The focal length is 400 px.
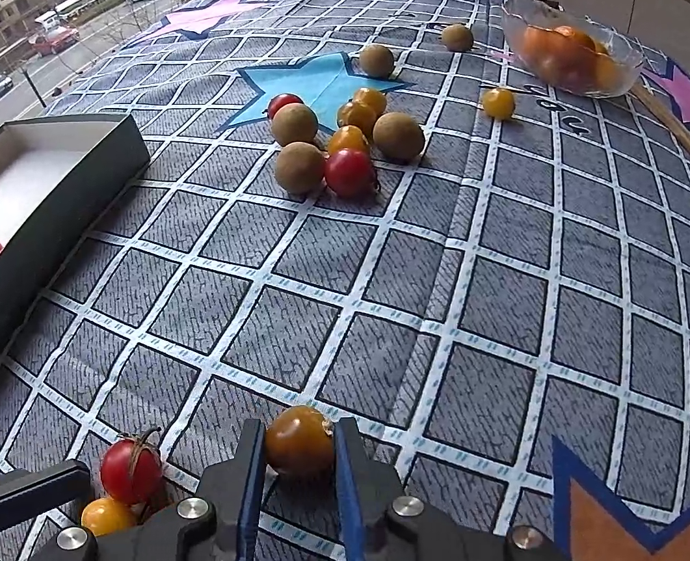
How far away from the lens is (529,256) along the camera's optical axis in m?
0.167

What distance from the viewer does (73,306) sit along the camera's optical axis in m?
0.165

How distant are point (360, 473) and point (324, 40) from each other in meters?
0.351

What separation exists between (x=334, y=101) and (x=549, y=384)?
20.9 centimetres

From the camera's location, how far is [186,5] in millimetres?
487

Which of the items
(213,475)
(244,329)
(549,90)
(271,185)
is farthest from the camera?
(549,90)

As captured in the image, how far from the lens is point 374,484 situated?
0.086m

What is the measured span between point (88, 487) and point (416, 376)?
0.429ft

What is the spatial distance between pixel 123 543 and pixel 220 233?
0.146m

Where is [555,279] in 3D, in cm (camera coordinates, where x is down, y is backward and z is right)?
(-0.3, -15.9, 9.2)

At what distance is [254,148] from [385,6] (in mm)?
314

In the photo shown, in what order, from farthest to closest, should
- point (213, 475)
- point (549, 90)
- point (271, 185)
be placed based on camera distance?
point (549, 90) > point (271, 185) > point (213, 475)

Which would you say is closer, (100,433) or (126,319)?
(100,433)

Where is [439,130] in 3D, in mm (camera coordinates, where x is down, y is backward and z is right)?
(-90, -223, 57)

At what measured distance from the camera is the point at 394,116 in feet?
0.635

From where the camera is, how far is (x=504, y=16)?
26.1 centimetres

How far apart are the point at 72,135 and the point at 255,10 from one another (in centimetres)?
30.5

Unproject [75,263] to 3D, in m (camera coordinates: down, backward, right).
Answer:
(-0.013, -0.181, -0.144)

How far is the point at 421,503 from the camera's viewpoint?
78mm

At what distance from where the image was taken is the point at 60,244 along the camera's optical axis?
18.1 cm

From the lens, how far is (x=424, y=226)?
0.577 ft

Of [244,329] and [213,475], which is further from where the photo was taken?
[244,329]

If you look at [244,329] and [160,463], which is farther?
[244,329]
